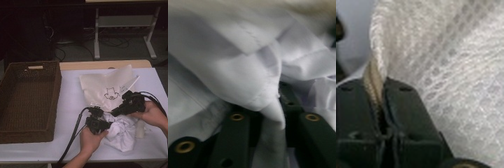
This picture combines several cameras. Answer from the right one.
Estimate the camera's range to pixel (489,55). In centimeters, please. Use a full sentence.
In this image, the depth of pixel (489,55) is roughly 18.2 cm.
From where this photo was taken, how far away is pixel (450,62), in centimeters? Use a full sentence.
The range from the camera to pixel (450,62) is 17.8 cm.
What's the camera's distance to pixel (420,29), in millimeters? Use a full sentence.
Seen from the camera, pixel (420,29) lies at a depth of 168 mm.
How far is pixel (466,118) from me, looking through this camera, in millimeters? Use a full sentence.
The distance between the lens and pixel (466,118) is 170 mm.
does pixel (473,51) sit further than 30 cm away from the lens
No
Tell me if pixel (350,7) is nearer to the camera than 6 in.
No
